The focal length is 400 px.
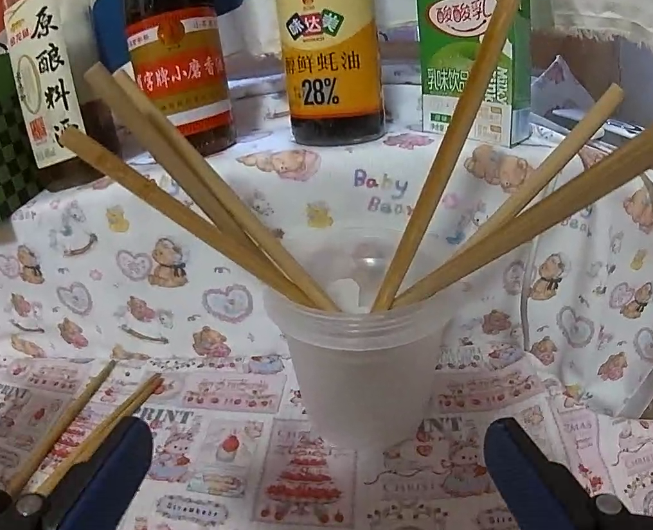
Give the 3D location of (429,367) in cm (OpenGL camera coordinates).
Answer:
(5.2, -5.1, -18.9)

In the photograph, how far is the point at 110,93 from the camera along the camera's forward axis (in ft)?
0.352

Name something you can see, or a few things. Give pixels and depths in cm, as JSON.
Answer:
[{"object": "green drink carton", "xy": [447, 51], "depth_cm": 21.1}, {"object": "loose chopsticks", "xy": [55, 427], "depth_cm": 22.8}, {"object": "translucent plastic cup", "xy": [364, 361], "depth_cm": 16.6}]

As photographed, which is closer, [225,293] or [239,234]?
[239,234]

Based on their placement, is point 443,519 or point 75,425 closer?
point 443,519

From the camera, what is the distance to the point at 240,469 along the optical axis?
7.93 inches

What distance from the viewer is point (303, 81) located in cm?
21.1

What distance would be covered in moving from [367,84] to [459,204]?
3.49 inches

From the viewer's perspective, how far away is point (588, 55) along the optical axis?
26.3 centimetres

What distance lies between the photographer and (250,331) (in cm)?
28.0

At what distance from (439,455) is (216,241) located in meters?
0.167

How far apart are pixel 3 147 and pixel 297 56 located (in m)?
0.232

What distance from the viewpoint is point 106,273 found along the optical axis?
0.256 m

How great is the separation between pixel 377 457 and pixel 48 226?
0.274m

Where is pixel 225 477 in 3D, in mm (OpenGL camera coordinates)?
(-58, -121, -197)

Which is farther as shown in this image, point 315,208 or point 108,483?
point 315,208

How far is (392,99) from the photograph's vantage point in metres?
0.297

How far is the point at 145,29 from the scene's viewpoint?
0.648ft
